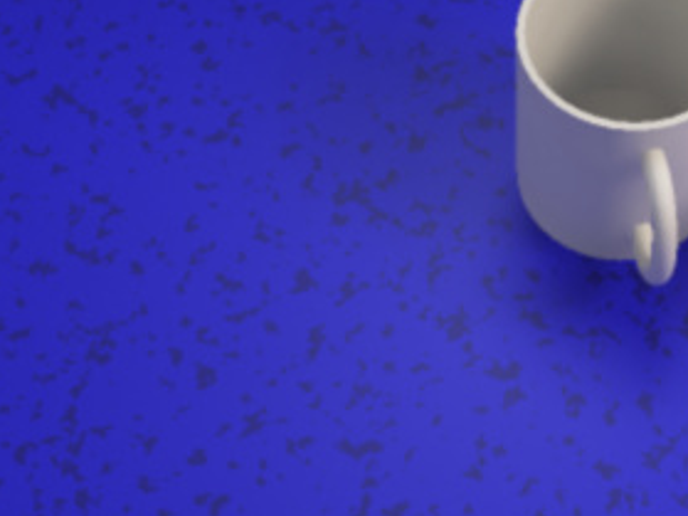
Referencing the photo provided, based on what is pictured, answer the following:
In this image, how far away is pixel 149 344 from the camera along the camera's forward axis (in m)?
0.693

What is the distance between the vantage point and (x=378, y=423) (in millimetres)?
665

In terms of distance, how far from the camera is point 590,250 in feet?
2.255

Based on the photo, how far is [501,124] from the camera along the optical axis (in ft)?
2.389

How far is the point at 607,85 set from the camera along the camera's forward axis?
72.4 cm
